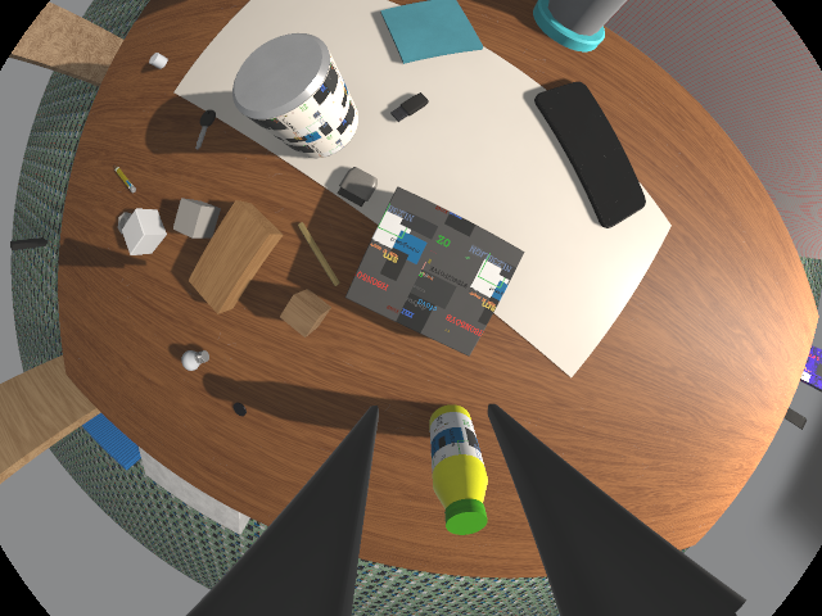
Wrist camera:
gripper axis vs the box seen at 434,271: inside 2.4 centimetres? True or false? False.
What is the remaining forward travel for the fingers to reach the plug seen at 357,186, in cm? The plug seen at 357,186: 16.6 centimetres.
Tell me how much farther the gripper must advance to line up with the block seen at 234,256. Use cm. 15.3 centimetres.
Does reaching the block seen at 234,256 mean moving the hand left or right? The answer is left.
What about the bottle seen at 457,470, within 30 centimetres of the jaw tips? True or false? True.
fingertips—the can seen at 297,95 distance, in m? It measures 0.191 metres.
